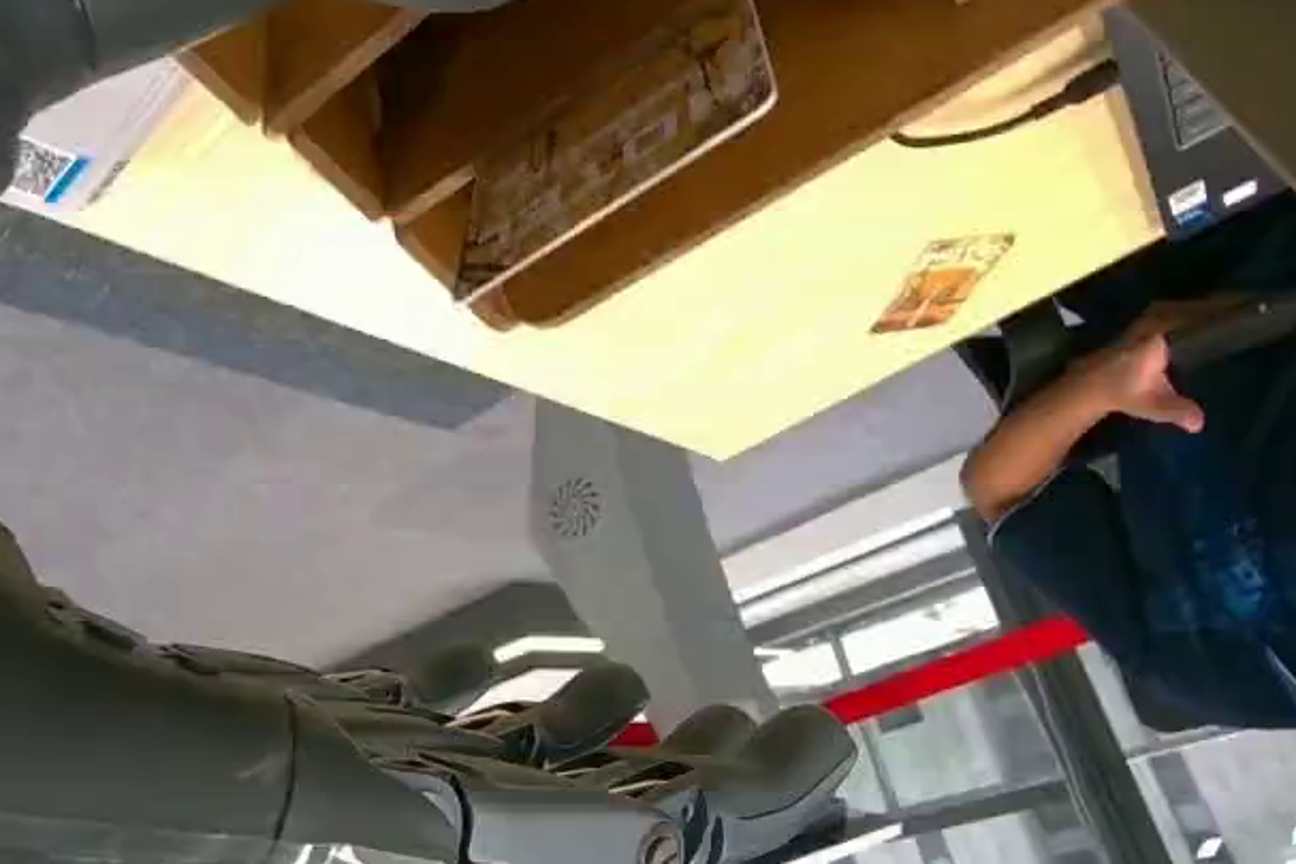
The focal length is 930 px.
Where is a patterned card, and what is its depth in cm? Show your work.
Pixel: (615, 124)
Opposite edges: (465, 229), (764, 38)
Size in the image = √((764 - 465)² + (229 - 38)²) = 355 px
Real size ≈ 5.5 cm
Distance from the camera = focal length · real size / size in the image = 930 · 5.5 / 355 = 14.4 cm
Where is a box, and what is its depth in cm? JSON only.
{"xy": [327, 52], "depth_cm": 15.7}
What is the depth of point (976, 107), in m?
0.36
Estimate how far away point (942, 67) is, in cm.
14.5
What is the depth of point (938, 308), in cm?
50.9
